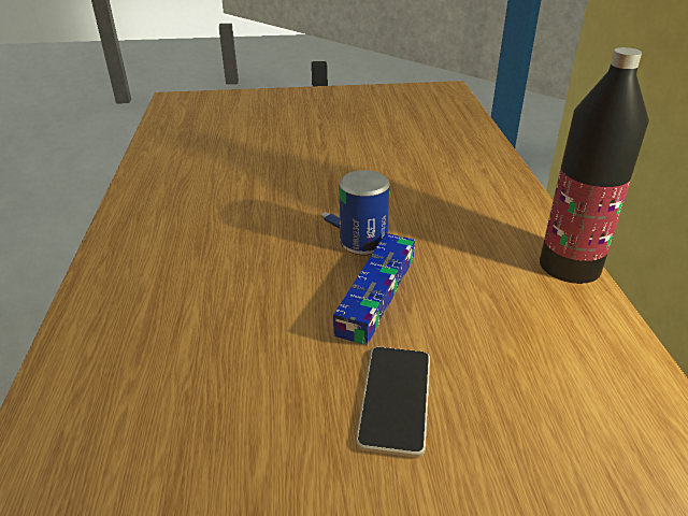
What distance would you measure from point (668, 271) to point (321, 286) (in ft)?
2.54

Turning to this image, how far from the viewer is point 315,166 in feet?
3.73

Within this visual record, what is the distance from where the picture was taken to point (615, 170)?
72.9 centimetres

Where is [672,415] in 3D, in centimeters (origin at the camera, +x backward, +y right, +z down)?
(-64.3, 36.0, 17.2)

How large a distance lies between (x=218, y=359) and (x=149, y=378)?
0.08m

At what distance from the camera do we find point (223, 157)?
46.05 inches

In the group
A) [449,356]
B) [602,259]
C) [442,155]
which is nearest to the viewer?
[449,356]

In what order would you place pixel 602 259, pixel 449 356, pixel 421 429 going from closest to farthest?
1. pixel 421 429
2. pixel 449 356
3. pixel 602 259

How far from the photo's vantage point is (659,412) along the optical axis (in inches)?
25.47

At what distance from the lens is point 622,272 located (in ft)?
4.46

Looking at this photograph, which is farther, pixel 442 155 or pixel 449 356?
pixel 442 155

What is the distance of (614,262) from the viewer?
4.574 ft

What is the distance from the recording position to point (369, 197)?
830 mm

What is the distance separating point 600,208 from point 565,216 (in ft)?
0.15

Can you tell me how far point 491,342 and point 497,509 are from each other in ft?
0.75

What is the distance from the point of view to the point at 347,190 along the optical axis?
0.84 m

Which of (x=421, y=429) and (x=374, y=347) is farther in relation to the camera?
(x=374, y=347)

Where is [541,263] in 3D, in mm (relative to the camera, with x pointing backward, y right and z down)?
(-866, 291, 9)

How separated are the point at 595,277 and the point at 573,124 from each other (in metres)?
0.23

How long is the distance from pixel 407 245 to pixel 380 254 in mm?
46

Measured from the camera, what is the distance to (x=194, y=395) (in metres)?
0.67

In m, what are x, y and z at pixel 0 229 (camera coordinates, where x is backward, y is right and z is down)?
(-2.525, -1.476, -0.122)

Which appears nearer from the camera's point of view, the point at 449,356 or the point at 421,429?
the point at 421,429
